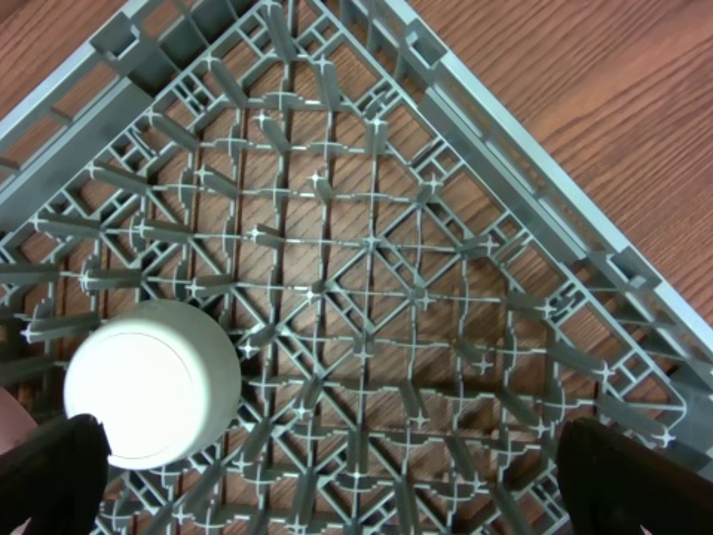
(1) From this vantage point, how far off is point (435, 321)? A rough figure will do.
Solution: 39 centimetres.
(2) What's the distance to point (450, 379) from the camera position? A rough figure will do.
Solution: 39 centimetres.
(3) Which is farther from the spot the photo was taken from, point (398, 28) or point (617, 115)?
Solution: Point (617, 115).
